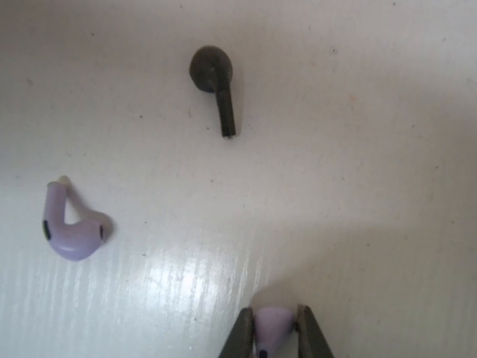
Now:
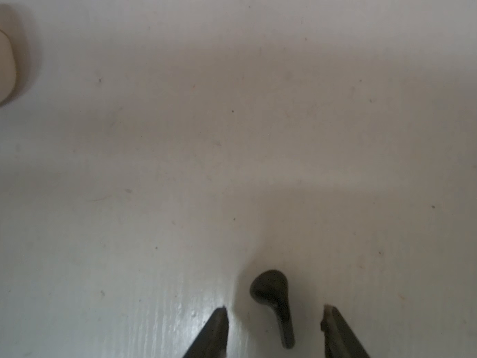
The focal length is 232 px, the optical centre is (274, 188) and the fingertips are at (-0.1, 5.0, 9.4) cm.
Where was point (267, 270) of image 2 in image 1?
[208, 44]
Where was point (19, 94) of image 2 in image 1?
out of view
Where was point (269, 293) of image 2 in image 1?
[212, 72]
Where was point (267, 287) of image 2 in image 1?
[209, 64]
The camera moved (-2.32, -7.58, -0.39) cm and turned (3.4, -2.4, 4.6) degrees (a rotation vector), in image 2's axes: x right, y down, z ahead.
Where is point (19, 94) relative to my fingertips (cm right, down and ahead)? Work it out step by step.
Match in image 1: out of view, so can't triangulate
Estimated depth ≈ 11.6 cm
Right of the camera ≈ -12.8 cm
Down from the camera ≈ -4.4 cm
From the fingertips = (right, down, depth) - fingertips = (-12.8, -4.4, 11.6) - (-0.1, 5.0, 9.4) = (-12.7, -9.4, 2.2) cm
Would closing now pinch that exact spot? no
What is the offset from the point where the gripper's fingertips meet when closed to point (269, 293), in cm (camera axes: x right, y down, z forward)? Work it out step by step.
Match in image 1: (212, 72)
Lens distortion: small
Corrected for the turn = (212, 72) rotated by (-3.4, 2.4, -4.6) degrees = (216, 95)
Shift in y = 95 - 293 = -198 px
Pixels from centre = 95 - 188 = -93 px
Depth = (focal length · move down - pixels from centre · move ahead) / shift = (232 · (-7.58) - (-93) · (-0.39)) / (-198) = (-1758.56 - 36.27) / (-198) = -1794.83 / (-198) = 9.1 cm
Right of the camera ≈ -0.2 cm
Down from the camera ≈ 3.9 cm
From the fingertips = (right, down, depth) - fingertips = (-0.2, 3.9, 9.1) - (-0.1, 5.0, 9.4) = (-0.1, -1.1, -0.3) cm
Would closing now pinch that exact spot? maybe
